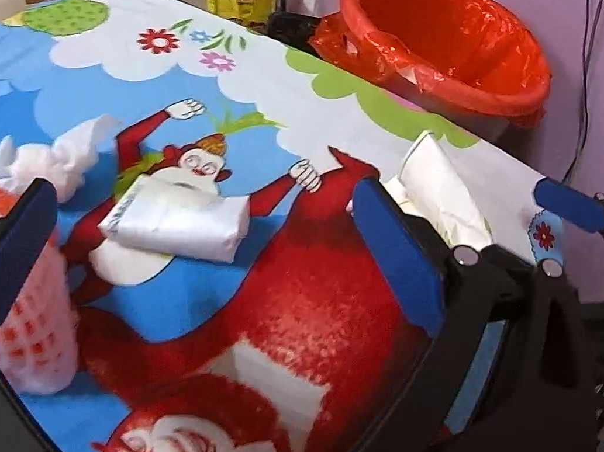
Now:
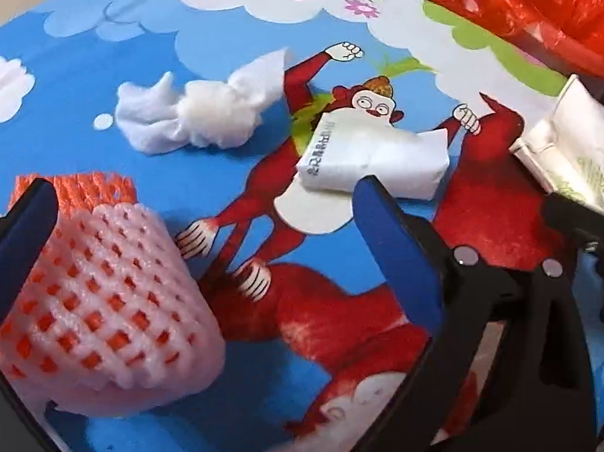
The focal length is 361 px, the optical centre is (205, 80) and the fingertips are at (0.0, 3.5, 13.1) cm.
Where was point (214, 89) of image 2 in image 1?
[37, 153]
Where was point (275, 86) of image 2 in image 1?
[84, 152]
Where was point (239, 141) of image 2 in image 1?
[61, 199]
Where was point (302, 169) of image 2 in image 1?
[104, 228]
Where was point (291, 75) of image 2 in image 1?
[126, 134]
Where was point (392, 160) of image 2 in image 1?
[181, 226]
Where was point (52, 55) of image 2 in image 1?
out of view
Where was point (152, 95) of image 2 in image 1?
out of view
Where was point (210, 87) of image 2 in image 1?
[34, 152]
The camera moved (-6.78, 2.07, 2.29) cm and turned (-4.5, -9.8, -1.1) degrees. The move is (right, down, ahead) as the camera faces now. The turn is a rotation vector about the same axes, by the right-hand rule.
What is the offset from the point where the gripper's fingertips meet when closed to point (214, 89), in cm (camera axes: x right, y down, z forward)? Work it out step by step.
Same point in image 1: (37, 153)
Lens distortion: too large to triangulate
Depth ≈ 18.1 cm
Right of the camera = (x - centre x) · depth / focal length = (214 - 205) · 18.1 / 361 = 0.5 cm
Down from the camera = (y - centre y) · depth / focal length = (89 - 80) · 18.1 / 361 = 0.5 cm
From the fingertips = (right, down, depth) - fingertips = (0.5, 0.5, 18.1) - (0.0, 3.5, 13.1) = (0.5, -3.0, 5.0) cm
Is that point where the fingertips would close? no
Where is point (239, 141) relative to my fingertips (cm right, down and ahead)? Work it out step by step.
Same point in image 1: (61, 199)
Lens distortion: too large to triangulate
Depth ≈ 18.1 cm
Right of the camera = (x - centre x) · depth / focal length = (239 - 205) · 18.1 / 361 = 1.7 cm
Down from the camera = (y - centre y) · depth / focal length = (141 - 80) · 18.1 / 361 = 3.1 cm
From the fingertips = (right, down, depth) - fingertips = (1.7, 3.1, 18.1) - (0.0, 3.5, 13.1) = (1.7, -0.4, 5.0) cm
Is that point where the fingertips would close? no
